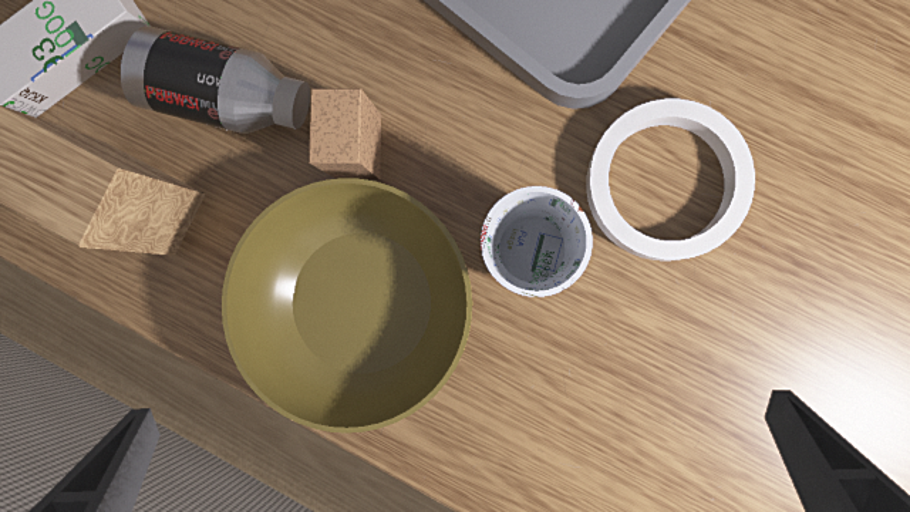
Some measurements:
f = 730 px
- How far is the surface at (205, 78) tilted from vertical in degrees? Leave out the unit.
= 85
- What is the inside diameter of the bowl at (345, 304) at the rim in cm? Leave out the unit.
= 14.3
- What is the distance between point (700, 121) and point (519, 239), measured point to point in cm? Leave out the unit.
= 13.1
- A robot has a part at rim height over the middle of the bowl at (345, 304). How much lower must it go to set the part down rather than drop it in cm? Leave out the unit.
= 4.6
